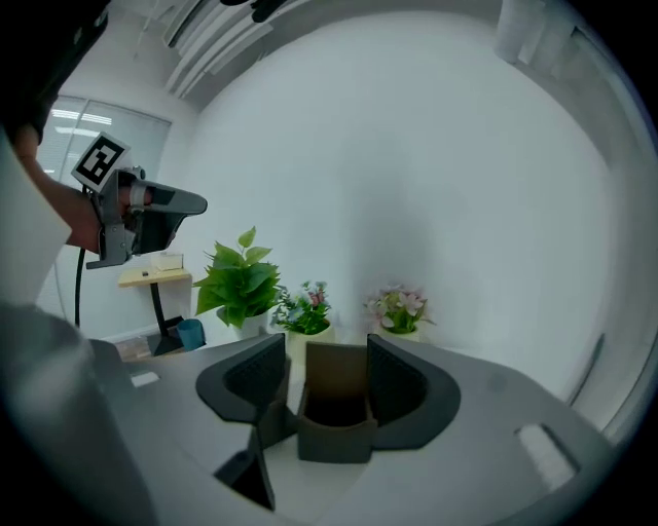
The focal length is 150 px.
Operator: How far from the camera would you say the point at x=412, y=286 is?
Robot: approx. 0.407 m
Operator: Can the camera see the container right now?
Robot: yes
